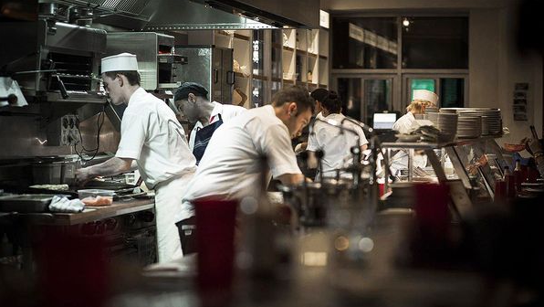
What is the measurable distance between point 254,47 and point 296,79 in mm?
2251

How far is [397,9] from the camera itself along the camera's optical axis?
14195mm

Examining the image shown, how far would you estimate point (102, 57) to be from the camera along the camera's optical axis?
556 cm

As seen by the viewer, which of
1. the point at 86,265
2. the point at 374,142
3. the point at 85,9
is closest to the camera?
the point at 86,265

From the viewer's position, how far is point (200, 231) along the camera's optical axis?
5.98ft

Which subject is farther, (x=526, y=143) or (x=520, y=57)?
(x=526, y=143)

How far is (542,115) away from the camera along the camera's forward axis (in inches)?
542

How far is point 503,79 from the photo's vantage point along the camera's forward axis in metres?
14.0

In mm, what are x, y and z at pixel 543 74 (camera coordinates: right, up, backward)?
(4034, 1173, -13688)

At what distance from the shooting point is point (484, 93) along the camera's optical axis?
14305 mm

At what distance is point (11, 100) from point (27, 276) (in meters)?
2.65

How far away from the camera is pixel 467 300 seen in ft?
5.51

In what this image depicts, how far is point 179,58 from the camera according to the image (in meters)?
6.09

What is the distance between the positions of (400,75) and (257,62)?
5415 mm

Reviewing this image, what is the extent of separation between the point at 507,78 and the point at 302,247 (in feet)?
40.5

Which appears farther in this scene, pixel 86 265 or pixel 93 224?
pixel 93 224

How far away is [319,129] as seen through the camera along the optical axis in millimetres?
7078

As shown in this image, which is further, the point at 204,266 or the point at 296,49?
the point at 296,49

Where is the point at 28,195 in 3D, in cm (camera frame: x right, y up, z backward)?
(-117, -20, -444)

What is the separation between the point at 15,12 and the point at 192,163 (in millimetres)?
1490

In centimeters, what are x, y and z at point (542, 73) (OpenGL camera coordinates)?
(403, 119, -1372)

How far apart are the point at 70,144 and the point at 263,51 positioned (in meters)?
4.84

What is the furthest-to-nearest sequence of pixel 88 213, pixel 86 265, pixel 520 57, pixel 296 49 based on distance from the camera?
pixel 296 49 → pixel 88 213 → pixel 520 57 → pixel 86 265
